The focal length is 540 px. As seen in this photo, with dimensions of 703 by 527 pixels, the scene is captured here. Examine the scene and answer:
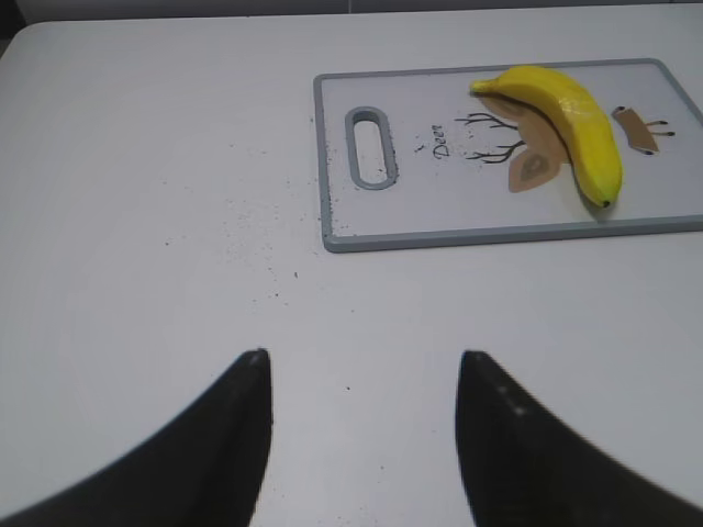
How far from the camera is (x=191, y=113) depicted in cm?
53.5

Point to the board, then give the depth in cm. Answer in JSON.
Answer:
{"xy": [483, 231], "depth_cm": 42.3}

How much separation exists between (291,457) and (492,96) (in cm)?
37.9

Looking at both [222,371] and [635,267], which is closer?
[222,371]

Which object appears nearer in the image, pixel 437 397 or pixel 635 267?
pixel 437 397

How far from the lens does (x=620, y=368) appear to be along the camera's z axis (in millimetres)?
354

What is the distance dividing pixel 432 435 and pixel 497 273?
0.134 meters

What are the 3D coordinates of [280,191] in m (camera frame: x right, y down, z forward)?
(-0.063, -0.048, 0.464)

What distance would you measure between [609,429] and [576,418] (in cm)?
1.9

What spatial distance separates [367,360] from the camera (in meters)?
0.363

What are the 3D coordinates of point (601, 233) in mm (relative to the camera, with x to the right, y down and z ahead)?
(193, -11, 423)

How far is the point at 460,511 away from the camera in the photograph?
1.000ft

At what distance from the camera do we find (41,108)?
548 millimetres

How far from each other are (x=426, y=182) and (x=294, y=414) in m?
0.222

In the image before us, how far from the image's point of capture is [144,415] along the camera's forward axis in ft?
1.134

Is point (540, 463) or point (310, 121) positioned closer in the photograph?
point (540, 463)

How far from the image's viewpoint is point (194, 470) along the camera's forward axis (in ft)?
0.237

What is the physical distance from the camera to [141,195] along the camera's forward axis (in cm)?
46.7
